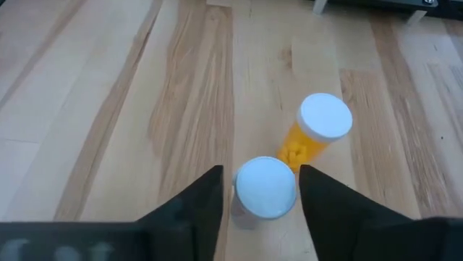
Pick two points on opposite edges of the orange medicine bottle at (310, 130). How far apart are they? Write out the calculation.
Actual size ≈ 2.3 cm
Opposite edges: (297, 112), (324, 147)
Size in the image = √((324 − 297)² + (147 − 112)²) = 44 px
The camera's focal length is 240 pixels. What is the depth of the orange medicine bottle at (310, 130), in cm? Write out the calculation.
Distance = focal length × actual size ÷ size in the image = 240 × 2.3 ÷ 44 = 12.5 cm
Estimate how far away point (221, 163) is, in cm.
16.5
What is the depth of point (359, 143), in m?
0.181
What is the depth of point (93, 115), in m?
0.174
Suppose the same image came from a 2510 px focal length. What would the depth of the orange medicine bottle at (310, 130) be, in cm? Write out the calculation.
Distance = focal length × actual size ÷ size in the image = 2510 × 2.3 ÷ 44 = 131.2 cm
